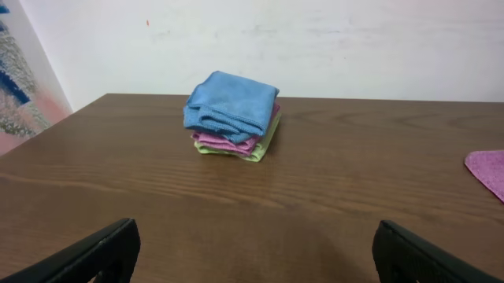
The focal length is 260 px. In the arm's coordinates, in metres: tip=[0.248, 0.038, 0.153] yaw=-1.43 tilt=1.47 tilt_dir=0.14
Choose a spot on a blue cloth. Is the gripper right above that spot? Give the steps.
Blue cloth: pixel (228, 108)
Going straight down, the gripper lands: below the picture
Offset right in the picture ≈ -0.039 m
Offset up in the picture ≈ 0.281 m
Picture right, in the arm's axes = (cos(yaw), sin(yaw)) = (cos(-1.43), sin(-1.43)) = (0.140, -0.990)
Picture up, in the arm's axes = (-sin(yaw), cos(yaw)) = (0.990, 0.140)
Move = offset right · picture right + offset up · picture up = -0.039 · (0.140, -0.990) + 0.281 · (0.990, 0.140) = (0.273, 0.078) m
New position = tip + move = (0.248, 0.038) + (0.273, 0.078) = (0.521, 0.116) m
Distance to move = √(0.273² + 0.078²) = 0.284 m
Lined up (within 0.02 m)? 0.284 ≥ 0.02, so no
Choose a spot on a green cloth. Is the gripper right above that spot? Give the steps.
Green cloth: pixel (261, 146)
Going straight down, the gripper lands: below the picture
Offset right in the picture ≈ 0.009 m
Offset up in the picture ≈ 0.282 m
Picture right, in the arm's axes = (cos(yaw), sin(yaw)) = (cos(-1.43), sin(-1.43)) = (0.140, -0.990)
Picture up, in the arm's axes = (-sin(yaw), cos(yaw)) = (0.990, 0.140)
Move = offset right · picture right + offset up · picture up = 0.009 · (0.140, -0.990) + 0.282 · (0.990, 0.140) = (0.280, 0.031) m
New position = tip + move = (0.248, 0.038) + (0.280, 0.031) = (0.528, 0.069) m
Distance to move = √(0.280² + 0.031²) = 0.282 m
Lined up (within 0.02 m)? 0.282 ≥ 0.02, so no
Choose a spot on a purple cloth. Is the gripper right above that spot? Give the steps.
Purple cloth: pixel (213, 141)
Going straight down, the gripper lands: below the picture
Offset right in the picture ≈ -0.066 m
Offset up in the picture ≈ 0.268 m
Picture right, in the arm's axes = (cos(yaw), sin(yaw)) = (cos(-1.43), sin(-1.43)) = (0.140, -0.990)
Picture up, in the arm's axes = (-sin(yaw), cos(yaw)) = (0.990, 0.140)
Move = offset right · picture right + offset up · picture up = -0.066 · (0.140, -0.990) + 0.268 · (0.990, 0.140) = (0.256, 0.103) m
New position = tip + move = (0.248, 0.038) + (0.256, 0.103) = (0.504, 0.141) m
Distance to move = √(0.256² + 0.103²) = 0.276 m
Lined up (within 0.02 m)? 0.276 ≥ 0.02, so no
